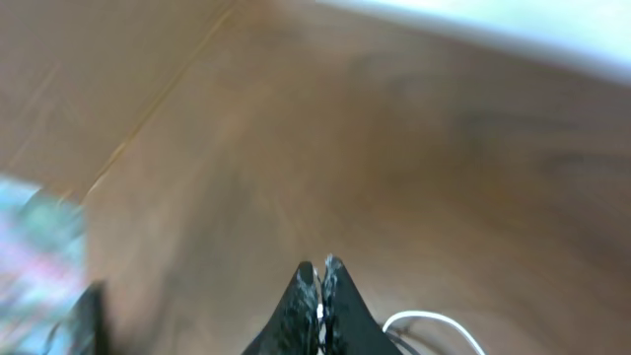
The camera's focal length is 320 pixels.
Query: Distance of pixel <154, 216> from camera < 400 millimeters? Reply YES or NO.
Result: NO
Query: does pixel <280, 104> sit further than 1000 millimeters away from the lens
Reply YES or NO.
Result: NO
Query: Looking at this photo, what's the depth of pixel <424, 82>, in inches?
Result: 15.5 inches
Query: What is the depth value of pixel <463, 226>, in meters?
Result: 0.304 meters
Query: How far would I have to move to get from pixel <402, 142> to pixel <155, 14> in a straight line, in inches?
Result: 27.7 inches
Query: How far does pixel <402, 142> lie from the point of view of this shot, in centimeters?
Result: 37.9 centimeters
